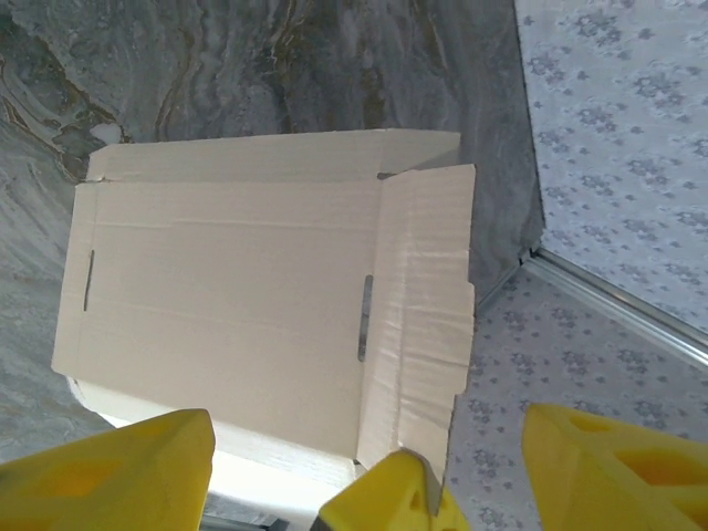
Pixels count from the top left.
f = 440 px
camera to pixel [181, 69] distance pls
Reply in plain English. Pixel [181, 69] is at a depth of 32 centimeters.
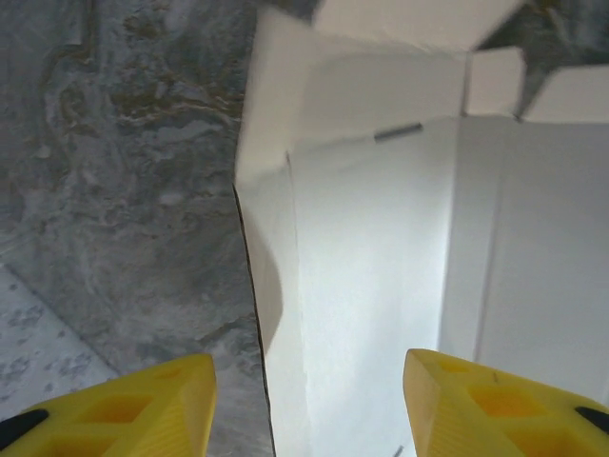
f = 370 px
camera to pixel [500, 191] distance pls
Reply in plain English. Pixel [500, 191] is at a depth of 20 centimeters.
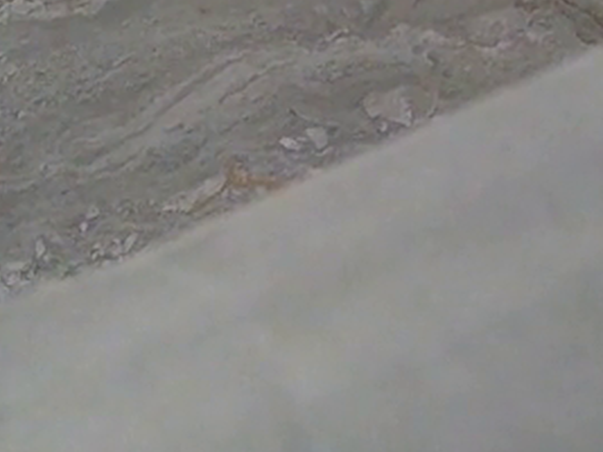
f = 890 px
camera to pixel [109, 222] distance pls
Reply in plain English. Pixel [109, 222] is at a depth of 19 centimeters.
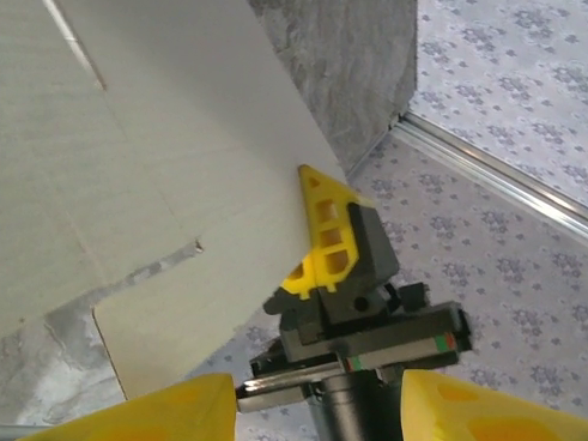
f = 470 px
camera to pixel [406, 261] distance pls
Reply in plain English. Pixel [406, 261] is at a depth of 80 centimeters.
